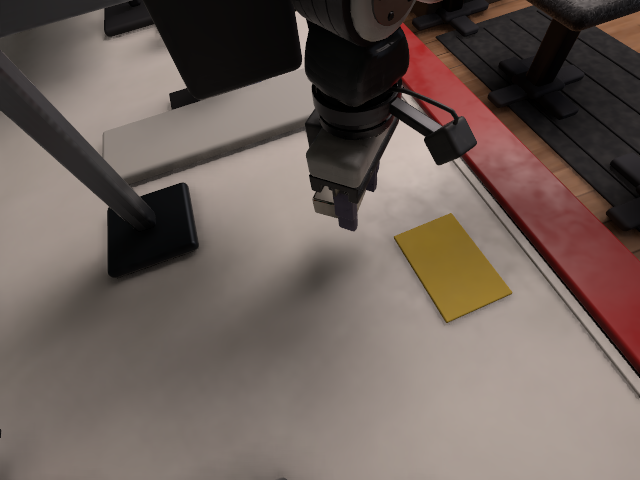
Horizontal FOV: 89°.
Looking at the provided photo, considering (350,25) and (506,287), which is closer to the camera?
(350,25)

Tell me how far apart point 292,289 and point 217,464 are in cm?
20.3

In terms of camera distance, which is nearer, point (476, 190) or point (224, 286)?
point (224, 286)

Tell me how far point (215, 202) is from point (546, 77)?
5.710 feet

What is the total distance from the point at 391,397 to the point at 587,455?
7.28 inches

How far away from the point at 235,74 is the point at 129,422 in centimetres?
38.7

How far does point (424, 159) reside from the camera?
1.687 ft

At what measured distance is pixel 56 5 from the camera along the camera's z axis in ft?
0.830

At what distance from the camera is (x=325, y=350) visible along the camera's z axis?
0.385m

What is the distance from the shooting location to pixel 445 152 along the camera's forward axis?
231mm

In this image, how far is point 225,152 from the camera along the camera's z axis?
0.571 meters

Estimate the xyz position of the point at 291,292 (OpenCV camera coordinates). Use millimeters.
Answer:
(-37, 68, 426)

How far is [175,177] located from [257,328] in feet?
1.014

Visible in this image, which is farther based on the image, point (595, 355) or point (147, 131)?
point (147, 131)

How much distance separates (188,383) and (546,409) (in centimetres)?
38.7

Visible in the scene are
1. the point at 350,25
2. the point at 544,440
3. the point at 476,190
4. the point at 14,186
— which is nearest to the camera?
the point at 350,25

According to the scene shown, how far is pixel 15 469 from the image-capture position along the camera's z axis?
1.173ft

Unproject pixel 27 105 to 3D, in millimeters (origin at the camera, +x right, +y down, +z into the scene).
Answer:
(-265, -122, 297)

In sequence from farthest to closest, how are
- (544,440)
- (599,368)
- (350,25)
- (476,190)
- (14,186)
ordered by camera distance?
(14,186) → (476,190) → (599,368) → (544,440) → (350,25)

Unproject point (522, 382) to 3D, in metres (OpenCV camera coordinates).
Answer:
(0.214, 0.151, 0.347)

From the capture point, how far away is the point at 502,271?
0.410 m

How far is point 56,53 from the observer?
81.2cm

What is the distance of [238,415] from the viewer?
1.182ft
